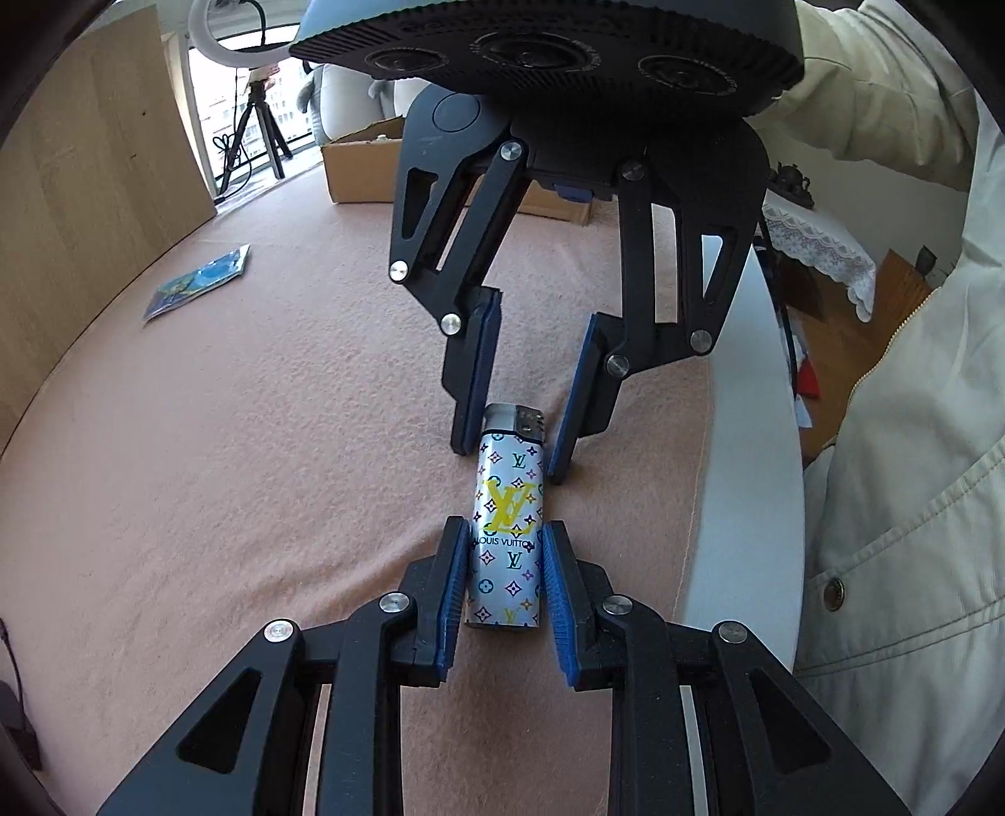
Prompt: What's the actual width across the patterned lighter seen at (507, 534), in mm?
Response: The patterned lighter seen at (507, 534): about 22 mm.

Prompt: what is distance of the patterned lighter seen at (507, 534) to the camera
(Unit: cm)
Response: About 11.7 cm.

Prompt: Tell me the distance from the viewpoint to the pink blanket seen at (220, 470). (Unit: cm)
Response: About 14.7 cm from the camera.

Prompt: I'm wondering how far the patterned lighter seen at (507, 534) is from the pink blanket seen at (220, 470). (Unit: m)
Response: Estimated: 0.137 m.

